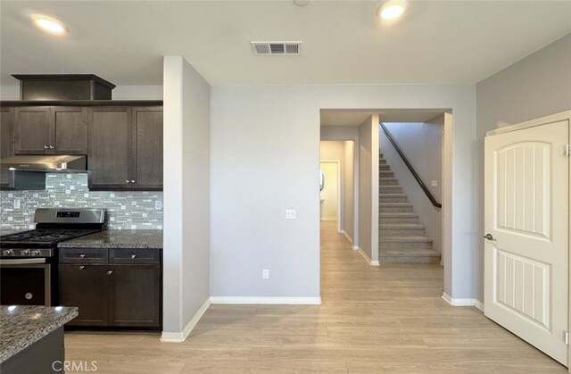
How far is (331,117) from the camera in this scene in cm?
546

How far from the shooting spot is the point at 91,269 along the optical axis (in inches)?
103

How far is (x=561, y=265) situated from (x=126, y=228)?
4211mm

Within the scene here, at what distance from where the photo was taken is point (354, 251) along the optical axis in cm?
617

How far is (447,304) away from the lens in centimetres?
336

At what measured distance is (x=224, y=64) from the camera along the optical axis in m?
2.79

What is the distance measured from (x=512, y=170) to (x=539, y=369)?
166cm

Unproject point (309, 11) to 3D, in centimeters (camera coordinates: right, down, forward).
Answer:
(16, -120, 191)

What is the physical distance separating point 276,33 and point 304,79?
3.39ft

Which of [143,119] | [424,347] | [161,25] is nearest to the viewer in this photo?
[161,25]

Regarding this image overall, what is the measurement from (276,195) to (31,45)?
8.63ft

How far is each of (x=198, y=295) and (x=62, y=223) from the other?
1808 millimetres

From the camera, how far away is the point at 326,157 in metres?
8.74

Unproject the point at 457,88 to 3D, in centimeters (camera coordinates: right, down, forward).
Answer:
(204, -116, 333)

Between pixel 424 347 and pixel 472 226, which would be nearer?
pixel 424 347

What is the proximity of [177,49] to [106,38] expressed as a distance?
544 mm

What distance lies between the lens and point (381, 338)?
2.62 metres

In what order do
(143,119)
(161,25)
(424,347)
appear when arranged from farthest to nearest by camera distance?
(143,119)
(424,347)
(161,25)

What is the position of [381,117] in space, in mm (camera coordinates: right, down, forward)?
(1871, -1357, 5480)

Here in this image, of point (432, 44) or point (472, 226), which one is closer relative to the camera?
point (432, 44)

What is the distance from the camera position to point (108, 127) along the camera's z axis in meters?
2.95

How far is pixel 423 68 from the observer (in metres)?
2.86
